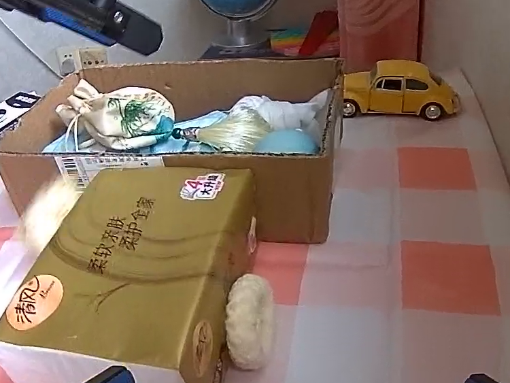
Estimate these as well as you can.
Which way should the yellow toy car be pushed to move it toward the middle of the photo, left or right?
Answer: Left
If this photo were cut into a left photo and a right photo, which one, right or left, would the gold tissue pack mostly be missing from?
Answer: Right
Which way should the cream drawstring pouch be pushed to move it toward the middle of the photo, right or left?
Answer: Right
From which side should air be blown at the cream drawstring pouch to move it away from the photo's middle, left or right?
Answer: Right
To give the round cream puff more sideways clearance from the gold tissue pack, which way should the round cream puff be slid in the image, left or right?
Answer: Right
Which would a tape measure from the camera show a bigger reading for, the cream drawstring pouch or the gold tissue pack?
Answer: The cream drawstring pouch
